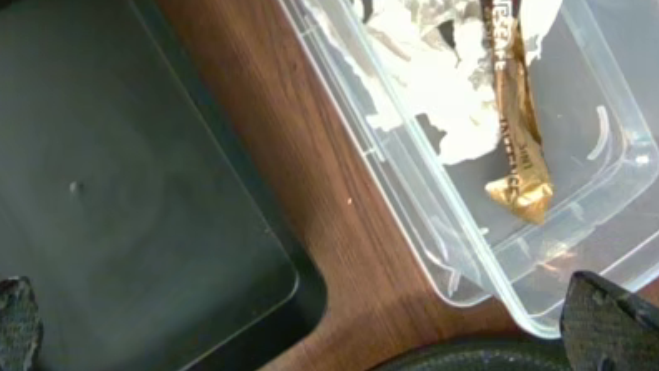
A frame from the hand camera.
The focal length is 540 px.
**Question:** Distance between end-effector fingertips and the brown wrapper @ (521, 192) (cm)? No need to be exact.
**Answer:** Roughly 28cm.

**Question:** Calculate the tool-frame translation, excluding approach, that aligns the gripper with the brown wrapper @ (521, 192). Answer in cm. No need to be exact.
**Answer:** 14cm to the right / 12cm down.

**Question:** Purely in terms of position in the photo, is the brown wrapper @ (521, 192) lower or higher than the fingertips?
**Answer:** Higher.

